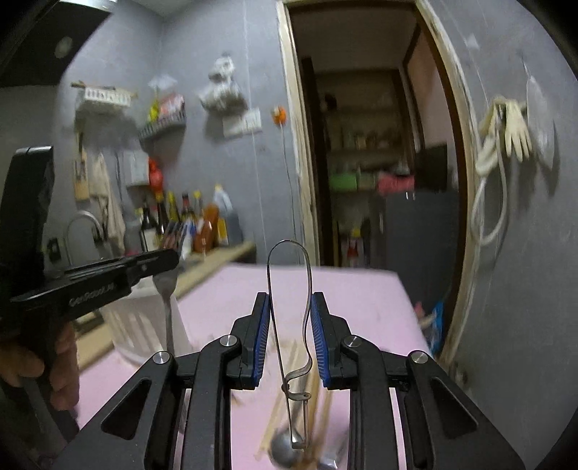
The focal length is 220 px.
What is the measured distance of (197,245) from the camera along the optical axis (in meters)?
0.822

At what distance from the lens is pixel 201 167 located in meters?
0.910

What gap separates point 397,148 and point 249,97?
156.0 cm

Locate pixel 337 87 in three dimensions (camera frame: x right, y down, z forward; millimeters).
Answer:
(495, -1497, 1746)

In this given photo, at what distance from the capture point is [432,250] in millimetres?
1058

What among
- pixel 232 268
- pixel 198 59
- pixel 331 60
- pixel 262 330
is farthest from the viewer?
pixel 331 60

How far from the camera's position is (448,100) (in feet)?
2.076

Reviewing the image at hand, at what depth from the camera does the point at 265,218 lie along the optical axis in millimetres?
892

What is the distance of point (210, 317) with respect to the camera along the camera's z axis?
1.261 ft

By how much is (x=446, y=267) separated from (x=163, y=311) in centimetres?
136.6

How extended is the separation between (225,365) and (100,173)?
98.4 cm

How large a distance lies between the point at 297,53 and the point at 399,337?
3.644ft

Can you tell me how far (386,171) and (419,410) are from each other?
6.861 ft

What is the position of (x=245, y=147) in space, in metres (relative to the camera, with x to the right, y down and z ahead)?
(-0.165, -0.378, 0.834)

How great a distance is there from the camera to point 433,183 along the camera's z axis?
114.1 centimetres

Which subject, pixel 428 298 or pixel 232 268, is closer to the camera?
pixel 232 268

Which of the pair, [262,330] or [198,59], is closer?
[262,330]

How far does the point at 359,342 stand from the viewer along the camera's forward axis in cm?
7.5

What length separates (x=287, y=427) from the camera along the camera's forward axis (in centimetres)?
16.3

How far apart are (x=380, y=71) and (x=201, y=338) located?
2.420m

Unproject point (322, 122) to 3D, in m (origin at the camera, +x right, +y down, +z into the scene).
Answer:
(0.335, -1.109, 1.841)

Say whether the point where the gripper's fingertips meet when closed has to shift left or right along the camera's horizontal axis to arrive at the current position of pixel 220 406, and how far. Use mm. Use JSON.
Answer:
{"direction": "left", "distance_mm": 19}

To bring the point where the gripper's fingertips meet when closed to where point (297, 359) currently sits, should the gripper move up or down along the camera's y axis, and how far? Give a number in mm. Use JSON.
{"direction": "down", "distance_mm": 121}

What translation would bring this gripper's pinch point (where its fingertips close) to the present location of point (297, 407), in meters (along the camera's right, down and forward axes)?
(0.011, 0.139, 0.058)

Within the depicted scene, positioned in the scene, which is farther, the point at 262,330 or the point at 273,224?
the point at 273,224

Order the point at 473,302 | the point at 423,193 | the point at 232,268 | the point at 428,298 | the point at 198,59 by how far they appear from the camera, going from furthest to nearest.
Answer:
the point at 428,298 > the point at 423,193 > the point at 198,59 > the point at 473,302 > the point at 232,268

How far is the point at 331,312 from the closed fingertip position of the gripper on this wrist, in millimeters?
262
